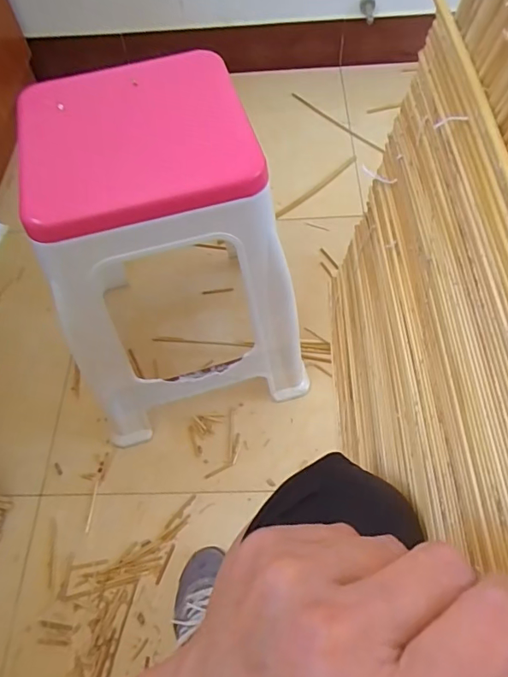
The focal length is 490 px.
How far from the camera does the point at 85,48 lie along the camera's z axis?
1313 millimetres

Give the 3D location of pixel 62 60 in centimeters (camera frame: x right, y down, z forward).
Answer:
(-51.5, -75.0, 131.2)

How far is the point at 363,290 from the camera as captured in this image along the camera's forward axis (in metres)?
0.450

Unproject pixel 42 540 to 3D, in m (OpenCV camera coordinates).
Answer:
(-0.317, 0.303, 0.729)

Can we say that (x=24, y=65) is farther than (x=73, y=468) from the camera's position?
Yes

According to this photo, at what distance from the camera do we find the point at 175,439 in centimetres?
80.5

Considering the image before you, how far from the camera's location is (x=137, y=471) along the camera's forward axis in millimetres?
785

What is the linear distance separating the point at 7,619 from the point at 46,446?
247 mm

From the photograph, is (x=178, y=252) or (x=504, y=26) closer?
(x=504, y=26)

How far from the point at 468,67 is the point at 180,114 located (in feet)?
1.428

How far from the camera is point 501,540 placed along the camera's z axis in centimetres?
24.5

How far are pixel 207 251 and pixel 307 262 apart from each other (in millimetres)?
224

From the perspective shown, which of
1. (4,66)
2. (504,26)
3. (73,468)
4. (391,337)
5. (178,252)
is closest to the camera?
(504,26)

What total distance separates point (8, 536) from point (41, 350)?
1.093 feet

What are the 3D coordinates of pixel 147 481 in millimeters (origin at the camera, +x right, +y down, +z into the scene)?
(-170, 229, 779)

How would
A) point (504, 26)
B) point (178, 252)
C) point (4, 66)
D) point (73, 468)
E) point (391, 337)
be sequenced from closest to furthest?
point (504, 26) < point (391, 337) < point (73, 468) < point (178, 252) < point (4, 66)

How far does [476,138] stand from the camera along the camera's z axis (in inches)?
9.79

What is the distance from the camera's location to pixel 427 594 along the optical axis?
0.460 ft

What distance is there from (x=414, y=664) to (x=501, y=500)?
5.76 inches

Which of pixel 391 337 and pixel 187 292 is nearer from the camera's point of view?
pixel 391 337

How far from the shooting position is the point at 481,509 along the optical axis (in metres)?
0.263

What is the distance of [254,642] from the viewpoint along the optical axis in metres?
0.144

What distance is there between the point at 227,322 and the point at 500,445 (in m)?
0.720
